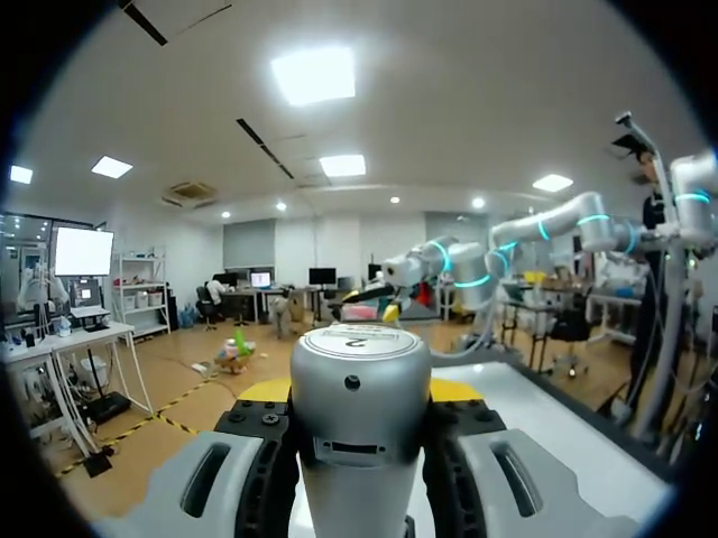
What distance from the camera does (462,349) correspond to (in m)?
2.330

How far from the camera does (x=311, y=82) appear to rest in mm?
1368

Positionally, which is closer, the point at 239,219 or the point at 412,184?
the point at 412,184

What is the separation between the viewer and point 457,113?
1863mm

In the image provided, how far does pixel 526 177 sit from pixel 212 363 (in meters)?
5.443

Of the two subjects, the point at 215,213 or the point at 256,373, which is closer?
the point at 256,373

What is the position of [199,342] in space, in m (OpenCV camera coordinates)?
(-2.688, 1.065, 3.083)

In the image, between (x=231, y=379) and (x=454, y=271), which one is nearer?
(x=454, y=271)

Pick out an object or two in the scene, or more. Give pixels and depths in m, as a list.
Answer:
- probe (359, 405): 0.065 m

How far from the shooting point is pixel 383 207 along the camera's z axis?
16.266 feet

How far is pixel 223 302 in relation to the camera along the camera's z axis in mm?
4453

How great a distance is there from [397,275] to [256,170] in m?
3.332

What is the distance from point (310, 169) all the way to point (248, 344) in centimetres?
257.2

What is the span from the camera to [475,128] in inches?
81.30

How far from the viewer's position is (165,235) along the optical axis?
138.24 inches

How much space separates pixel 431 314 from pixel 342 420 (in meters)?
1.782

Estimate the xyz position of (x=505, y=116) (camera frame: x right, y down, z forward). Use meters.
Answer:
(1.450, -1.662, 1.705)

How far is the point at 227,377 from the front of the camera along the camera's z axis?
207.9 centimetres
